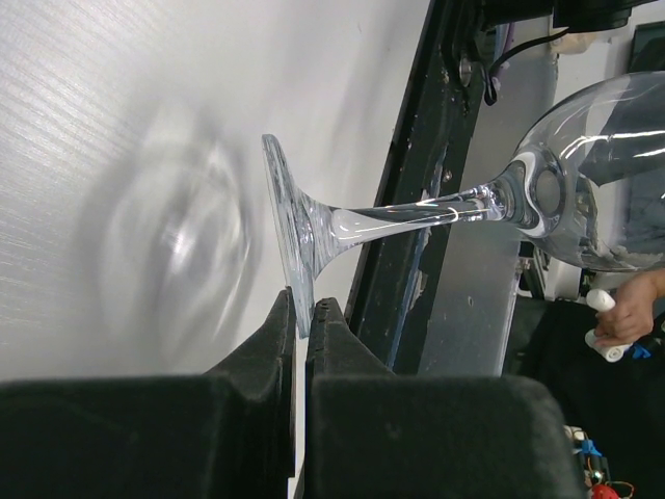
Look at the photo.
### The spot at (x=137, y=76) and the spot at (x=16, y=216): which of them is farther from the lens?
The spot at (x=137, y=76).

### What distance is there between the spot at (x=16, y=216) and the spot at (x=137, y=76) (centimeters)?
5.7cm.

### What distance is the spot at (x=189, y=237) from the camera at (centimeters)?
15.5cm.

### So which is further, the spot at (x=309, y=327) or the spot at (x=299, y=45)?
The spot at (x=299, y=45).

### Is the camera more than 7cm away from the spot at (x=85, y=204)?
Yes.

### Looking at this photo, what's the depth of the spot at (x=566, y=131) (centimeters)?
14.5cm.

### What's the distance between the spot at (x=85, y=204) and the spot at (x=189, y=237) (centimeters)?
3.9cm.

